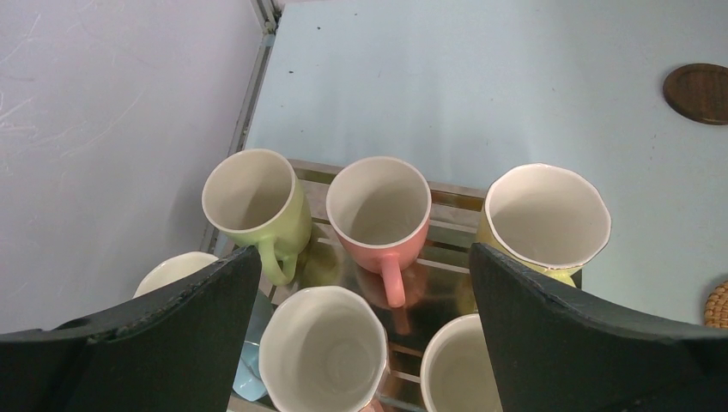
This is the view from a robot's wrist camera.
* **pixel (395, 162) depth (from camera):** 11.9 in
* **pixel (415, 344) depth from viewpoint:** 13.0 in
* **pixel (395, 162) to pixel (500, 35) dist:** 12.6 in
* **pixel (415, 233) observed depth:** 10.6 in
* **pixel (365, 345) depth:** 13.0 in
